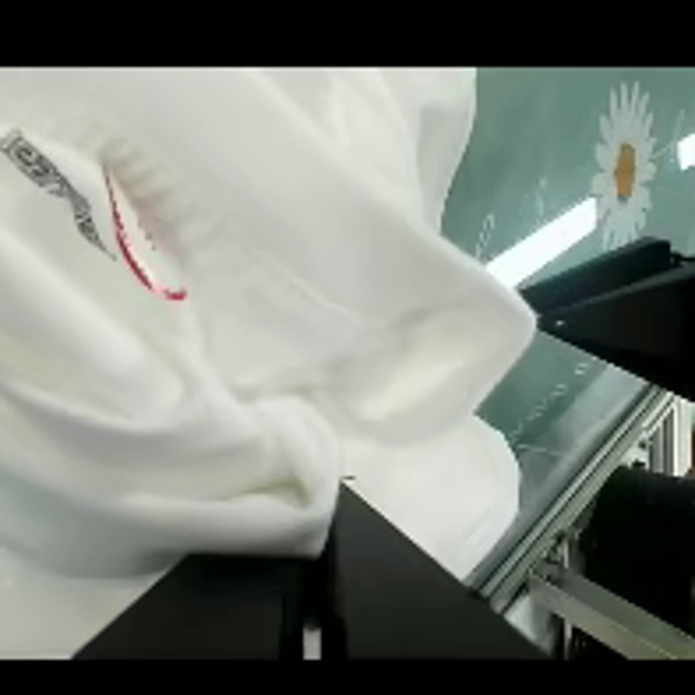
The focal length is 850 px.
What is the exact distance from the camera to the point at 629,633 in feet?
1.570

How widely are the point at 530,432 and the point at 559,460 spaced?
0.051 metres

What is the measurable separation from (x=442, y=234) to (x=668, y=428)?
386 mm

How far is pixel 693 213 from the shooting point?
75.4 centimetres

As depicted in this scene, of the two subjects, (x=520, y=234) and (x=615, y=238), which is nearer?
(x=520, y=234)

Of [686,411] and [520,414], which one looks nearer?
[520,414]

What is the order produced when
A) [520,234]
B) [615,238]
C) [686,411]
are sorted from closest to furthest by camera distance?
[520,234] < [615,238] < [686,411]

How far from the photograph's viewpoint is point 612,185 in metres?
0.593

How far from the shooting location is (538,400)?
53.6 centimetres

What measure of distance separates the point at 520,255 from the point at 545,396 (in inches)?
4.03

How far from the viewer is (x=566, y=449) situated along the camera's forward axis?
0.581m

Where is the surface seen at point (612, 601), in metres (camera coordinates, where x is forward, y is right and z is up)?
(0.505, 0.158, -0.152)

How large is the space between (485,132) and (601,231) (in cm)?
17.8

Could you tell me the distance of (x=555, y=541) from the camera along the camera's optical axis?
53.6 cm

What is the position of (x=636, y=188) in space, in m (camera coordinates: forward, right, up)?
(0.634, 0.212, 0.117)

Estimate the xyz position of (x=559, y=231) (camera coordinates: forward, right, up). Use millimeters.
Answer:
(532, 131, 72)

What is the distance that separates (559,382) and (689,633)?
17.0 centimetres

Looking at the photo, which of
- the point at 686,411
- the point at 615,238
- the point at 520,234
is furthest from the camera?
the point at 686,411

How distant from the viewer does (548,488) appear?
1.828 ft

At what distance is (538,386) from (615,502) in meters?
0.109

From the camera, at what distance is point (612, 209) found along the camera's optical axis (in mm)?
600

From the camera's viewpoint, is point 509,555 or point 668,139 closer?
point 509,555

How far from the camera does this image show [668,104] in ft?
2.197
